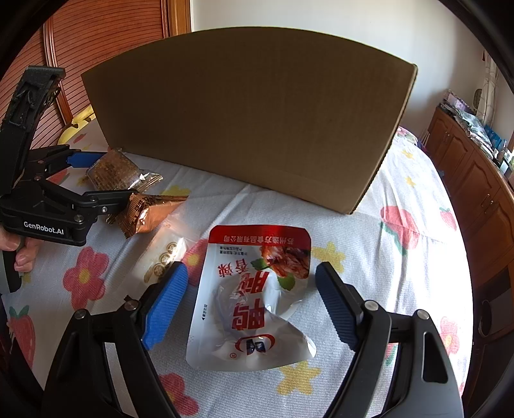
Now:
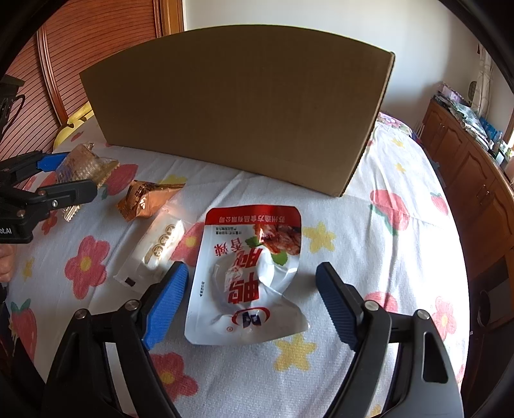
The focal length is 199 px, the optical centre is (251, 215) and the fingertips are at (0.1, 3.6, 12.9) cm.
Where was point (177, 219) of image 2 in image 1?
[179, 236]
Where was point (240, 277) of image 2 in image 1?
[245, 303]
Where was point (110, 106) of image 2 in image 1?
[113, 108]
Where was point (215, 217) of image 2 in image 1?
[219, 235]
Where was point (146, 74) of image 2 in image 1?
[150, 77]
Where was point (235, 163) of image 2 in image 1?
[242, 175]
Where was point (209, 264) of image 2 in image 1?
[213, 285]
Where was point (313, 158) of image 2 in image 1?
[326, 174]
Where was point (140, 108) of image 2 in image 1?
[143, 113]
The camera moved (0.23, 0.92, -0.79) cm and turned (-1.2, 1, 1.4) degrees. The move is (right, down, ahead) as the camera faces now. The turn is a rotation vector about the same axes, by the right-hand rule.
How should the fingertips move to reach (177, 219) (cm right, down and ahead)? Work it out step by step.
Match in image 1: (179, 236)
Lens distortion: small
Corrected for the turn = (179, 236) rotated by (1.2, -1, -1.4) degrees = (176, 234)
Disparity in y = 234 - 219 = 15 px
Pixels from centre = 234 - 215 = 19 px
Depth = (focal length × move down - pixels from centre × move ahead) / disparity = (199 × 0.92 - 19 × (-0.79)) / 15 = (183.08 - (-15.01)) / 15 = 198.09 / 15 = 13.2 cm
Right of the camera ≈ -5.2 cm
Down from the camera ≈ 0.3 cm
Offset = (right, down, depth) - fingertips = (-5.2, 0.3, 13.2) - (0.1, 3.6, 12.9) = (-5.3, -3.3, 0.3) cm
Is that point where the fingertips would close? no
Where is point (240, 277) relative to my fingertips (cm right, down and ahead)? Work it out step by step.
Match in image 1: (245, 303)
Lens distortion: too large to triangulate
Depth by eye ≈ 9.7 cm
Right of the camera ≈ -0.6 cm
Down from the camera ≈ 3.2 cm
Offset = (right, down, depth) - fingertips = (-0.6, 3.2, 9.7) - (0.1, 3.6, 12.9) = (-0.7, -0.4, -3.2) cm
Is that point where the fingertips would close? maybe
